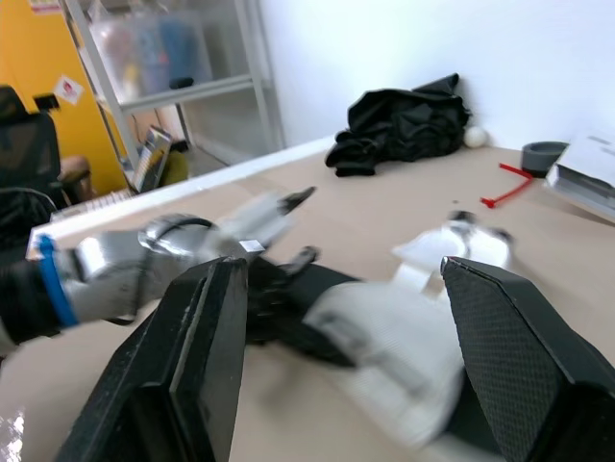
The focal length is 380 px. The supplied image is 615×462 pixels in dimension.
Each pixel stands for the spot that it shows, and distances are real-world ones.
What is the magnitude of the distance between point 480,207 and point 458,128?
0.268 metres

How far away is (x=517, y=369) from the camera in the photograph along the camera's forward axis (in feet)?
0.224

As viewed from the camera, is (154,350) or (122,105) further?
(122,105)

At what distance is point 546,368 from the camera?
0.200 feet

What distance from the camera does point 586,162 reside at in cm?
46.3

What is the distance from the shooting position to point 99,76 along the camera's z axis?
3.528ft

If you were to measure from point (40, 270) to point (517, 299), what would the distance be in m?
0.319

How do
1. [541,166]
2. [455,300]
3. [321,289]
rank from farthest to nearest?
1. [541,166]
2. [321,289]
3. [455,300]

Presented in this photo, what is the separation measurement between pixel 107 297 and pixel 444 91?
0.686 meters

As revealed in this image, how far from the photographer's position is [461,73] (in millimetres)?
749

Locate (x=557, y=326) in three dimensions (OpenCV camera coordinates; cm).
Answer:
(4.4, 1.7, 6.6)

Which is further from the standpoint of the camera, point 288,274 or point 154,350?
point 288,274

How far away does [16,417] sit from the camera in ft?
1.027

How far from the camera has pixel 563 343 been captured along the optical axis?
0.205 ft

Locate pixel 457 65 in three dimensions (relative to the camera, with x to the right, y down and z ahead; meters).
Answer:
(0.304, -0.334, 0.750)

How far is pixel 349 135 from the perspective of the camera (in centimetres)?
73.4

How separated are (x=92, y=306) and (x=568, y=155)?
55.7 centimetres

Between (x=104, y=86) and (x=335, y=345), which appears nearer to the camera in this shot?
(x=335, y=345)

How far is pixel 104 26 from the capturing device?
1.128 meters

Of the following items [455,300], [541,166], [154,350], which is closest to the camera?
[154,350]

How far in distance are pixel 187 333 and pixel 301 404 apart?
0.242 m

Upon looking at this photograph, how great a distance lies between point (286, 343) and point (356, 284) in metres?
0.102

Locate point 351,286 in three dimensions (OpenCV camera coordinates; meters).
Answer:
(0.044, 0.054, 0.375)
